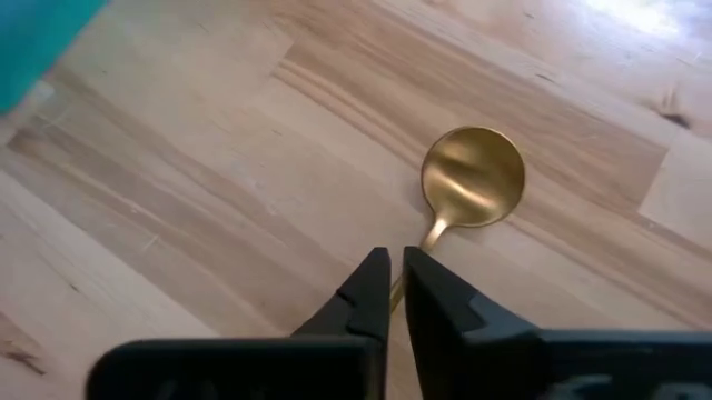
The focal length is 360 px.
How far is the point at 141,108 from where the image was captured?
0.572 ft

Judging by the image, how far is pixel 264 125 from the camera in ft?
0.55

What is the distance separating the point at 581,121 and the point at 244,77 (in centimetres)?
15.7

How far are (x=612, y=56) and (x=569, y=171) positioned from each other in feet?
0.20

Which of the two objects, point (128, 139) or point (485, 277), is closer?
point (485, 277)

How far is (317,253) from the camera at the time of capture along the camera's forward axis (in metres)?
0.15

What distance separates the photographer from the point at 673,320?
0.14m

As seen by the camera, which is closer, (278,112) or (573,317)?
(573,317)

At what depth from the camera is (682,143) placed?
0.15 m

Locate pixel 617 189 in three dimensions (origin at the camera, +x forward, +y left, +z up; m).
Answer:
(0.150, -0.107, 0.005)

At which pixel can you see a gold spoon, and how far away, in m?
[471, 182], 0.148 m

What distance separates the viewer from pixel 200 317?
0.15 metres

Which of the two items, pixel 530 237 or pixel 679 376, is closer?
pixel 679 376

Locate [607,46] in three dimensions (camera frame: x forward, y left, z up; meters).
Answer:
(0.166, -0.114, 0.072)

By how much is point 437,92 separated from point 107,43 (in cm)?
17.1

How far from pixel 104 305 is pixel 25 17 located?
13.1cm

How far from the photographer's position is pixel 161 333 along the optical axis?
0.15 meters

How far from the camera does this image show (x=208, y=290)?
0.15 m
